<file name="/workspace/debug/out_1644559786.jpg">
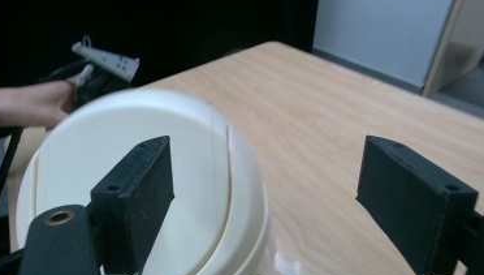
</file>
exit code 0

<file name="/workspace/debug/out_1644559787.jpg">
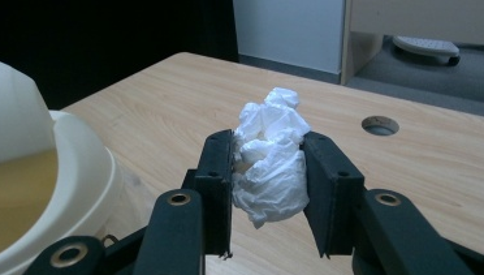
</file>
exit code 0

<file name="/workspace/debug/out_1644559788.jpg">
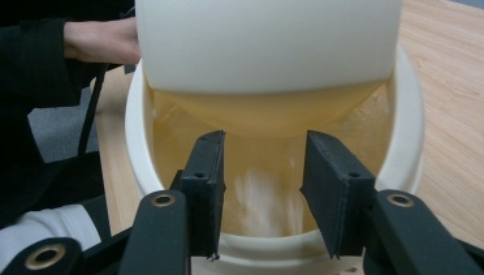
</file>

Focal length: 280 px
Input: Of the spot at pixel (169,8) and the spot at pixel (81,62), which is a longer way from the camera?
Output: The spot at pixel (81,62).
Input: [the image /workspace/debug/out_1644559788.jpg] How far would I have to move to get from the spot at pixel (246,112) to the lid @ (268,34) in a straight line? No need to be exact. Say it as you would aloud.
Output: Twenty-nine millimetres.
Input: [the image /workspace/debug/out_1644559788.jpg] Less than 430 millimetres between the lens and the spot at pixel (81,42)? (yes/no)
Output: Yes.
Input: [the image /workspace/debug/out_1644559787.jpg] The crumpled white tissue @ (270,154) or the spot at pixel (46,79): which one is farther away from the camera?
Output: The spot at pixel (46,79).
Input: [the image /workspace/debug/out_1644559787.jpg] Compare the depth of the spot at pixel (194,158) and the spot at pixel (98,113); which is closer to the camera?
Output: The spot at pixel (194,158).
